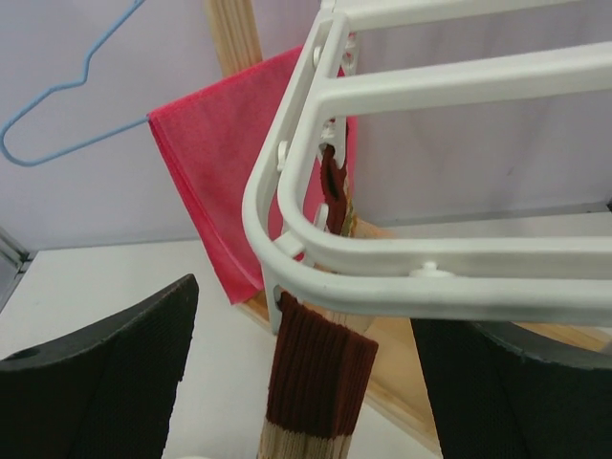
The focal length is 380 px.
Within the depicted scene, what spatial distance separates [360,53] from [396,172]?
0.702 feet

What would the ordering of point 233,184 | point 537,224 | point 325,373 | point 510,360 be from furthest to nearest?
point 537,224 → point 233,184 → point 325,373 → point 510,360

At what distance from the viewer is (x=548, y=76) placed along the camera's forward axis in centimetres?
14.2

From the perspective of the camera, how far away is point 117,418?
0.281 feet

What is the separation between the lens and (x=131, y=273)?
0.695 meters

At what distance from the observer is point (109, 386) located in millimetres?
82

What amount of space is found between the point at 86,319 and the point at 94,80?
15.47 inches

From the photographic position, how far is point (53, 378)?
6.4cm

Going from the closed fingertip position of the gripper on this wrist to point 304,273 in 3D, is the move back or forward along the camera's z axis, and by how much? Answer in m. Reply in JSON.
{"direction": "back", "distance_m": 0.047}

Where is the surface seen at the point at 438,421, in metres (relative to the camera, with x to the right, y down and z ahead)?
(0.041, 0.059, 0.114)

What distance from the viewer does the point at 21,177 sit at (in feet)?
2.098

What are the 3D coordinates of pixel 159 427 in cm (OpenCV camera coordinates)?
(-4.3, 5.8, 10.9)

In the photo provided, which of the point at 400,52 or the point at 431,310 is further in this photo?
the point at 400,52

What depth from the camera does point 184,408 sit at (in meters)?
0.521

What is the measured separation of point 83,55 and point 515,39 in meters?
0.563

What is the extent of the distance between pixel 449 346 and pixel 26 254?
3.057 feet

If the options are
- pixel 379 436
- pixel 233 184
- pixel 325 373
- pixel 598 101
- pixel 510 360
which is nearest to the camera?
pixel 510 360

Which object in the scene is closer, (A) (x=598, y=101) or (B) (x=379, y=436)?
(B) (x=379, y=436)

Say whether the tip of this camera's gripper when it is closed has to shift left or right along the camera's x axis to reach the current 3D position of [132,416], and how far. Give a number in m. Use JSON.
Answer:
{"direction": "left", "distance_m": 0.041}

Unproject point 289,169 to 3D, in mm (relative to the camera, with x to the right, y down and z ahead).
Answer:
(-5, -21, 128)

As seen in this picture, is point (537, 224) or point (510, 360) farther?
point (537, 224)

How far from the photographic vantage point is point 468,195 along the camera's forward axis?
0.669 metres

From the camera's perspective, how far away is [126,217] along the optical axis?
711 millimetres

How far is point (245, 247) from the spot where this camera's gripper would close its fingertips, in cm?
32.6

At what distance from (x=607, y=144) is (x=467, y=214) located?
0.769 feet

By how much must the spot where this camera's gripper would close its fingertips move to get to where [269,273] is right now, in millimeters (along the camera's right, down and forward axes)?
(-9, -8, -37)

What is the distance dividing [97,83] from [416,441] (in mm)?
637
